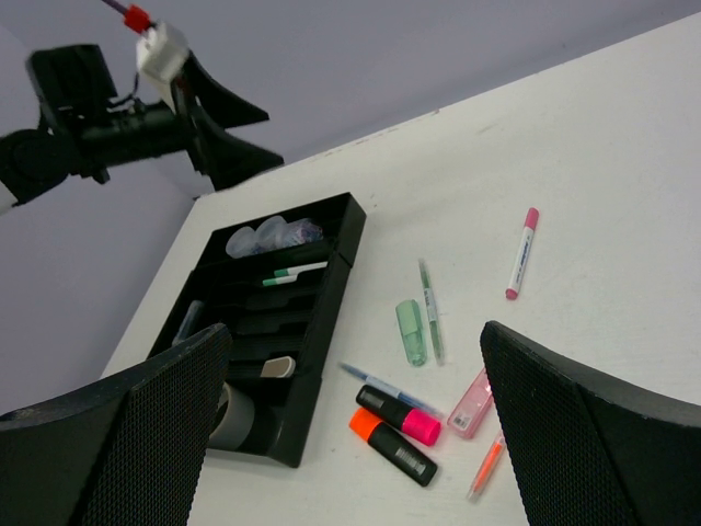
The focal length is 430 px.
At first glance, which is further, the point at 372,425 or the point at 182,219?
the point at 182,219

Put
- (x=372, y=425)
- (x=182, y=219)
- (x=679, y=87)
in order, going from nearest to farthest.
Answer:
(x=372, y=425)
(x=679, y=87)
(x=182, y=219)

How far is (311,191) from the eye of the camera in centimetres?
82.0

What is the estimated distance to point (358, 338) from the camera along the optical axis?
545mm

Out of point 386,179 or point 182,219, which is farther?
point 182,219

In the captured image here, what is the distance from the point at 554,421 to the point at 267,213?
810mm

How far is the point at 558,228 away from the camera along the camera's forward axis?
48.7cm

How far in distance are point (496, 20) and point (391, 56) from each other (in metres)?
0.173

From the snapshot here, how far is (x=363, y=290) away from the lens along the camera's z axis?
59.1 cm

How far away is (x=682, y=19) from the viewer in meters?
0.575

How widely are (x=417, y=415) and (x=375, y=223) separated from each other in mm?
323

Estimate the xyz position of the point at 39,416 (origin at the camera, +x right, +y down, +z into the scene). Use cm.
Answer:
(-5.4, 2.5, 7.2)

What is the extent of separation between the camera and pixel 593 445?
8.0 centimetres

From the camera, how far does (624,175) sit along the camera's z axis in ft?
1.578

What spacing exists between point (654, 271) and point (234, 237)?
61.4 cm

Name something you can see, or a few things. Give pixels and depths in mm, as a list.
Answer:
- orange highlighter (394,453): 416 mm
- pink highlighter (403,416): 431 mm
- green highlighter (410,332): 496 mm
- grey tape roll (236,411): 527 mm

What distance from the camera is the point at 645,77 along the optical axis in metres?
0.550

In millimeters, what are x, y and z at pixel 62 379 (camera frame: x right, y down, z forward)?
(-567, 210, 815)
